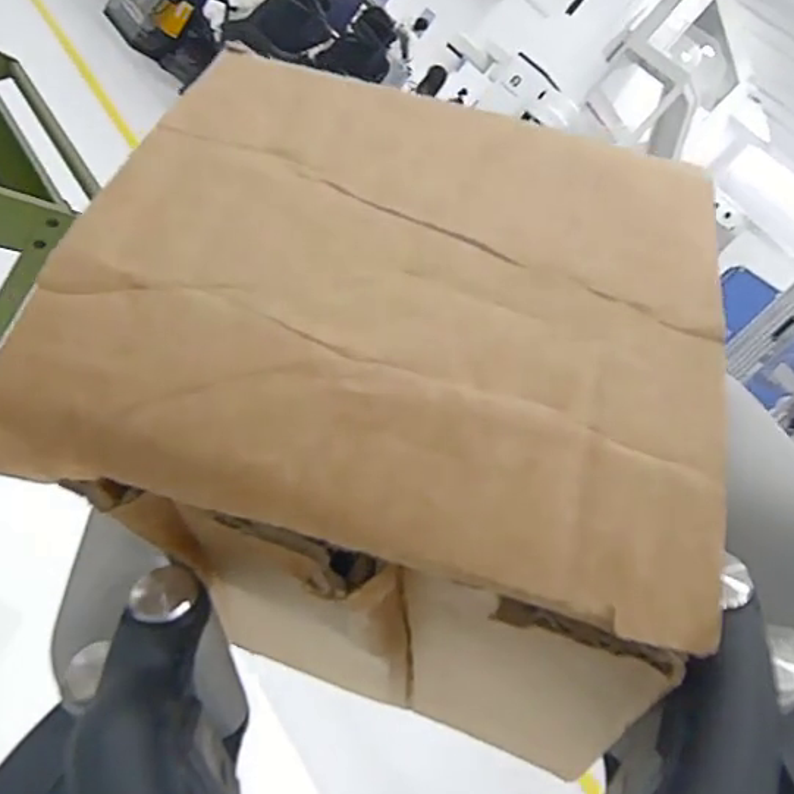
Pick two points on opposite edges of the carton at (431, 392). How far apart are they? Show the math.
True span ≈ 8.2 cm
Edges: (60, 244), (723, 510)
Span in pixels = √((723 - 60)² + (510 - 244)²) = 714 px
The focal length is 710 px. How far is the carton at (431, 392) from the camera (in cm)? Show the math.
Depth = focal length × true span / span in pixels = 710 × 8.2 / 714 = 8.2 cm
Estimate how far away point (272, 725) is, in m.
0.61
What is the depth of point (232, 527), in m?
0.09
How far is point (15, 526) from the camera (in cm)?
58.8
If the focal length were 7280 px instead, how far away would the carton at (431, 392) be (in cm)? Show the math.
Depth = focal length × true span / span in pixels = 7280 × 8.2 / 714 = 83.6 cm
